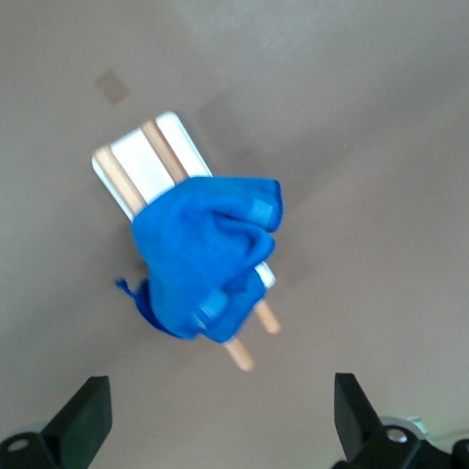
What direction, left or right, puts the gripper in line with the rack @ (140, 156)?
left
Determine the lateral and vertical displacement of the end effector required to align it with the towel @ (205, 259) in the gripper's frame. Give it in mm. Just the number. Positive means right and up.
-24, 34
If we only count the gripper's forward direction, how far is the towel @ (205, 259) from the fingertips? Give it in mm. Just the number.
140
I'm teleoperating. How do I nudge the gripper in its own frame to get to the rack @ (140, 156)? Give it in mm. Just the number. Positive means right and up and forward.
-109, 130, 265
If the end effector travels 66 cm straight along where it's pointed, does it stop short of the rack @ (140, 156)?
No.
